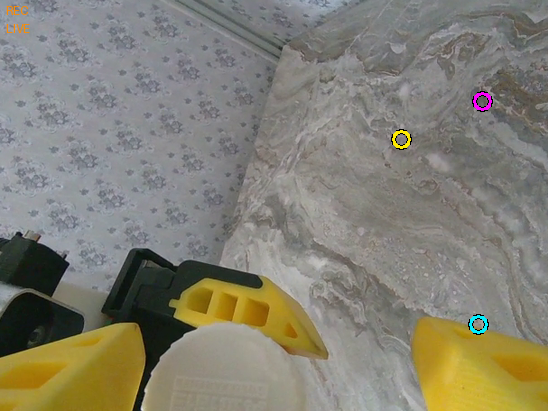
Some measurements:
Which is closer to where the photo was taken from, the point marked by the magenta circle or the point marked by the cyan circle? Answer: the point marked by the cyan circle
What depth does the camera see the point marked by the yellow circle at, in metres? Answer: 0.397 meters
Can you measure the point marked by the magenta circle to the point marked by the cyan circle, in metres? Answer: 0.199 meters
